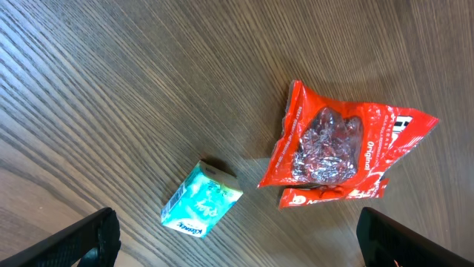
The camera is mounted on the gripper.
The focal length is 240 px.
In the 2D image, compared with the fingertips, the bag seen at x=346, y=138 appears higher.
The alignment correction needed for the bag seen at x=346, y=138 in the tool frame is 104 millimetres to the right and 32 millimetres down.
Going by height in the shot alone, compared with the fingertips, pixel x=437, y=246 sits lower.
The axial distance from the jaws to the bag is 133 millimetres.
